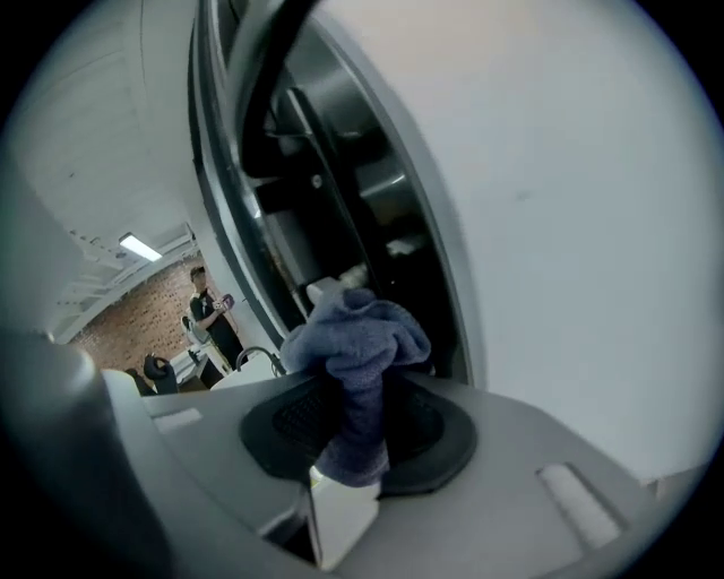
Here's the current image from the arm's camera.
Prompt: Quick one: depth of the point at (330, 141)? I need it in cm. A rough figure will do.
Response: The depth is 8 centimeters.

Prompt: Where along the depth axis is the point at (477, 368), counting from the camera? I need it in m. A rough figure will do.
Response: 0.10 meters.

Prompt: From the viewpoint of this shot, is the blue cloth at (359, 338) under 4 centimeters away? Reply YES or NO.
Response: NO

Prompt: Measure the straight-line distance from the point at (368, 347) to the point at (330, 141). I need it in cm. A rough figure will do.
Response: That's roughly 11 centimeters.

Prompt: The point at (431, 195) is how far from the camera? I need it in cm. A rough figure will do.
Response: Close to 7 centimeters.

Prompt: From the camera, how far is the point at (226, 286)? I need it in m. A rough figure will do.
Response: I'd say 2.12 meters.

